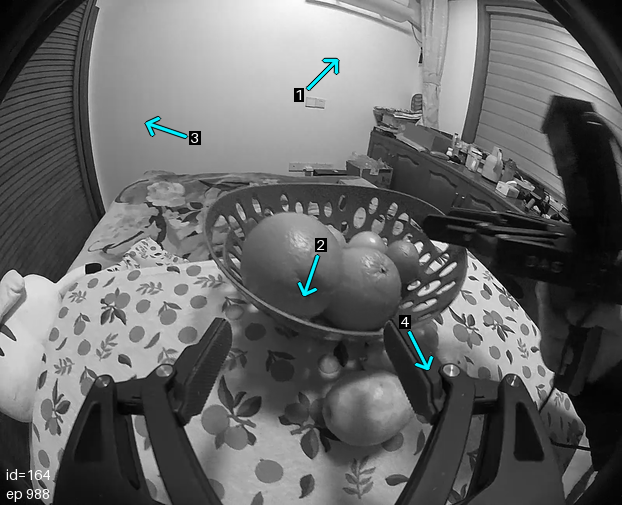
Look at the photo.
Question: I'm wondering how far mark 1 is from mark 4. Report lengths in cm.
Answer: 220.9

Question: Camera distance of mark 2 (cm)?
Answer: 14.1

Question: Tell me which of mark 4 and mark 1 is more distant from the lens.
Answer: mark 1

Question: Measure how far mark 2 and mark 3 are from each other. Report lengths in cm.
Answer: 209.7

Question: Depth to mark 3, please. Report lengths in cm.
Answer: 135.9

